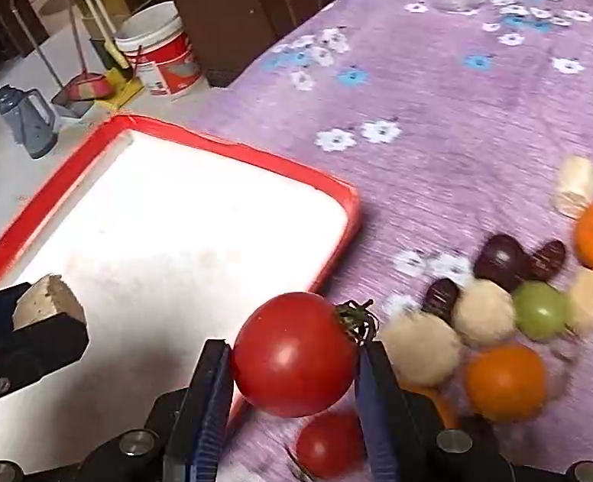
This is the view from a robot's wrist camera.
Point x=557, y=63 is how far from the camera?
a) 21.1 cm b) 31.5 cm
b
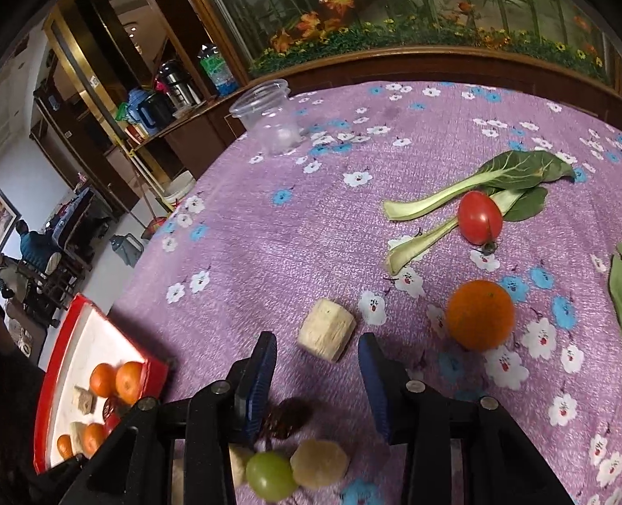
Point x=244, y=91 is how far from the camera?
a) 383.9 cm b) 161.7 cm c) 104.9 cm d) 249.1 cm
c
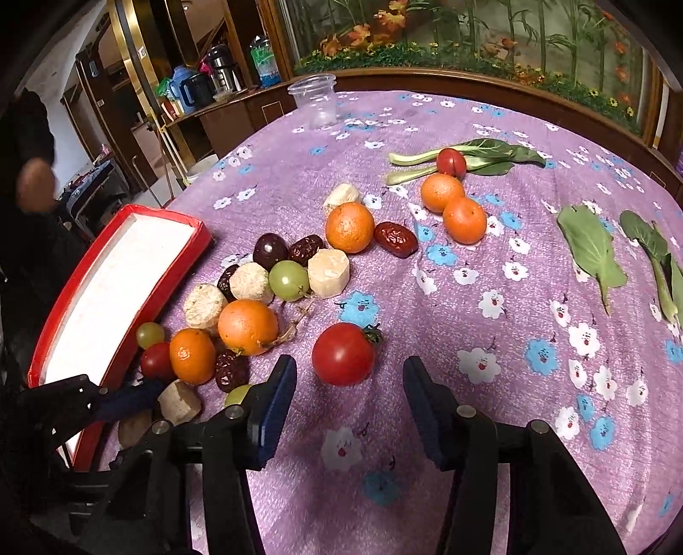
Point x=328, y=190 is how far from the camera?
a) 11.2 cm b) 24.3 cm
b
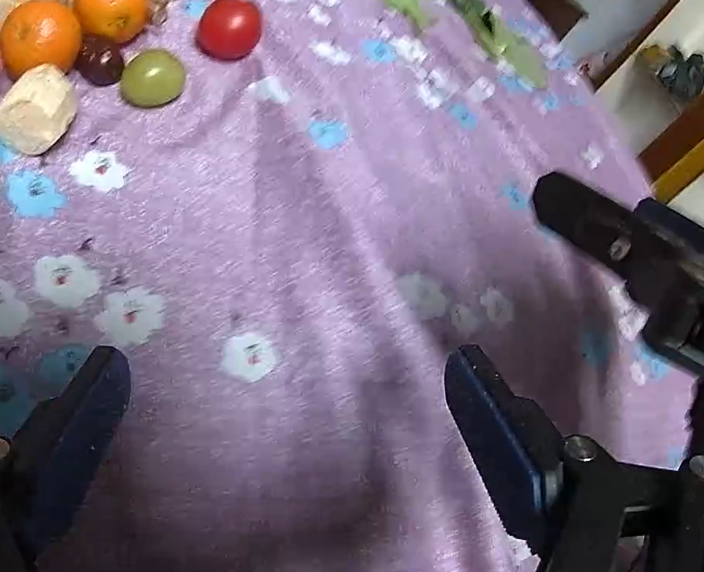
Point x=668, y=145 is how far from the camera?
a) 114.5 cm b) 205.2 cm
a
